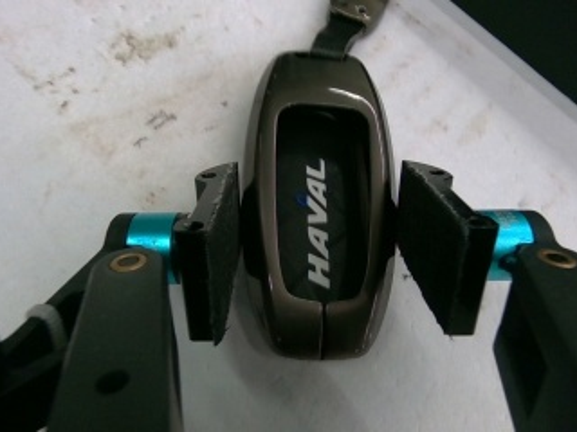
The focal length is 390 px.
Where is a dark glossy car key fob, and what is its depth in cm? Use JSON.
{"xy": [318, 202], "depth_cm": 9.7}
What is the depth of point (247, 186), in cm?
9.7
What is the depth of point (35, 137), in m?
0.118
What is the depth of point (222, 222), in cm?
8.1
